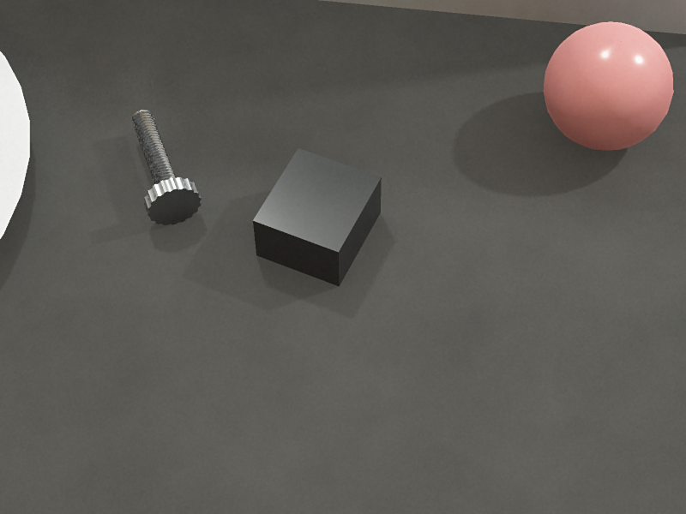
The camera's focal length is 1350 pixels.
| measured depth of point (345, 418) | 54 centimeters |
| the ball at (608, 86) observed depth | 57 centimeters |
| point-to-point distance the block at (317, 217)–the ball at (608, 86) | 14 centimeters |
